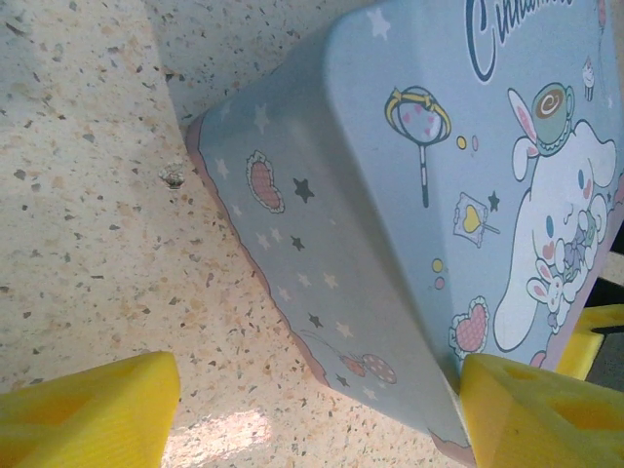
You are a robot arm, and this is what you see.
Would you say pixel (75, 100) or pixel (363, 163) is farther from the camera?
Pixel (75, 100).

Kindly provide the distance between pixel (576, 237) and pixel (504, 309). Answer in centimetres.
Approx. 6.0 centimeters.

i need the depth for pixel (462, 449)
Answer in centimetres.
Approx. 10.1 centimeters.

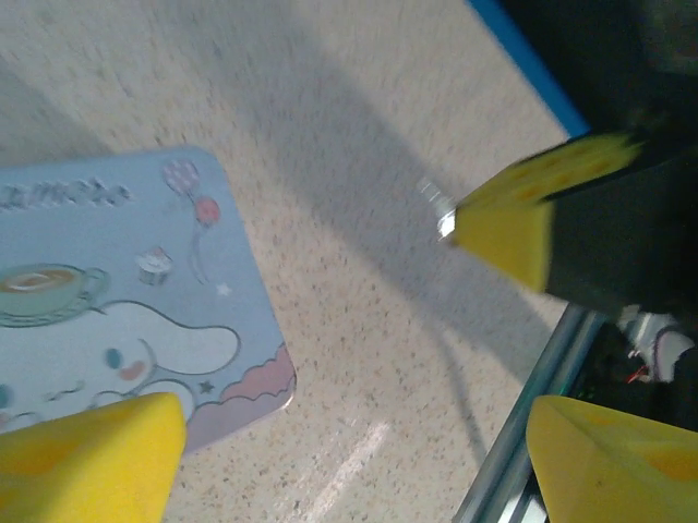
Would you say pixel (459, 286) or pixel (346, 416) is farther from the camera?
Pixel (459, 286).

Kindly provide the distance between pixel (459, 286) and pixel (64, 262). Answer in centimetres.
Approx. 27.9 centimeters.

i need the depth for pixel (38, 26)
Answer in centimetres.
Approx. 25.4 centimeters.

